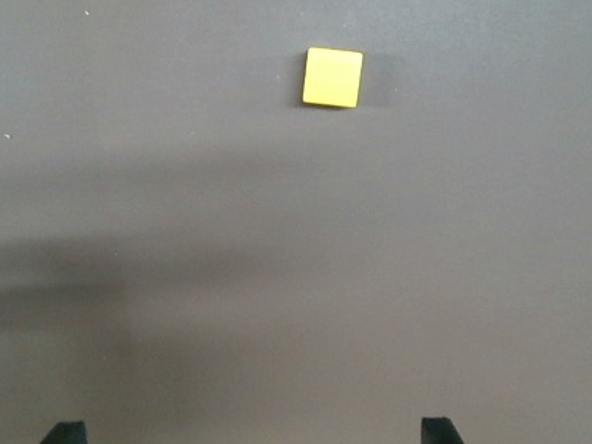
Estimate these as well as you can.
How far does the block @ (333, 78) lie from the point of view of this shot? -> 525 mm
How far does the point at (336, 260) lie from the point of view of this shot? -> 618 mm
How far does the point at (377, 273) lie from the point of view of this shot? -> 621 mm
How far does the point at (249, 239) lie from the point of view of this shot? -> 614 mm
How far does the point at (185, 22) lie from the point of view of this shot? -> 558 mm
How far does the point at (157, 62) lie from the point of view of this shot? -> 568 mm
